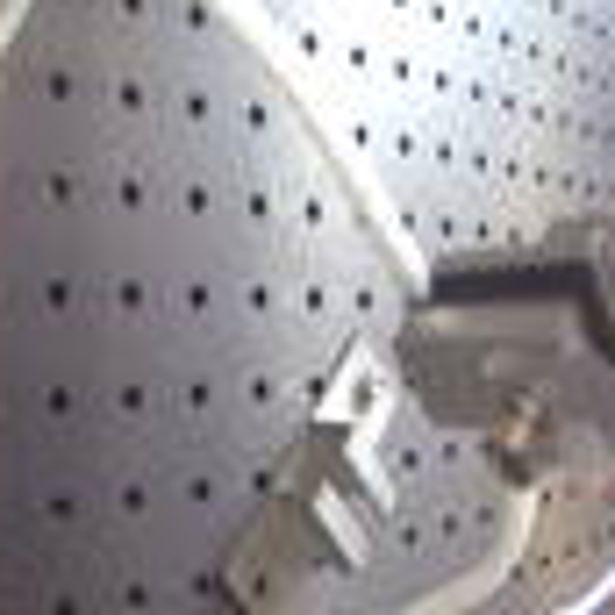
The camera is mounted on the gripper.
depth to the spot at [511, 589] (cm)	35.6
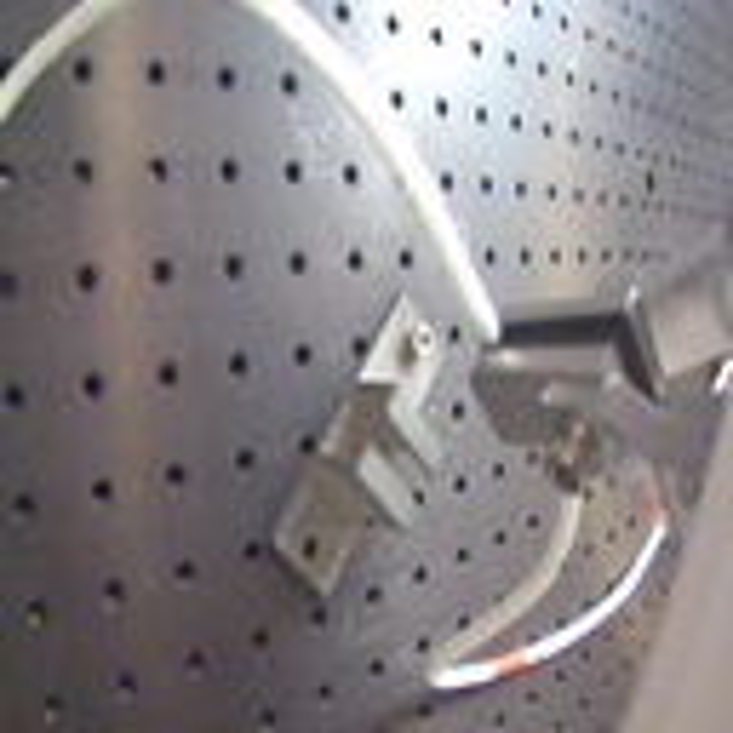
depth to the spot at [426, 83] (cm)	24.7
